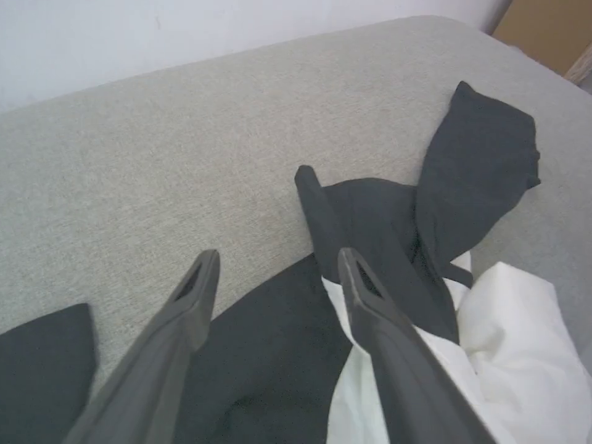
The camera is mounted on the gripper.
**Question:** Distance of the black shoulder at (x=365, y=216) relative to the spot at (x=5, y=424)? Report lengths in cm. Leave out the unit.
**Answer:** 24.8

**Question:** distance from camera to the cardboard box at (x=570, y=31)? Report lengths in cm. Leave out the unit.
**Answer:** 74.2

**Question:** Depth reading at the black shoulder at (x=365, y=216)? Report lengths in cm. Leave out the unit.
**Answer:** 23.4

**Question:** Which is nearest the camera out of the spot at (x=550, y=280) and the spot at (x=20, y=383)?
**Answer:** spot at (x=20, y=383)

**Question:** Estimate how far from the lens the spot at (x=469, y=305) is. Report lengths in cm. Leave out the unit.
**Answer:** 20.3

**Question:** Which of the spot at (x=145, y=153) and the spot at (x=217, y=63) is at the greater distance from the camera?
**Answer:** spot at (x=217, y=63)

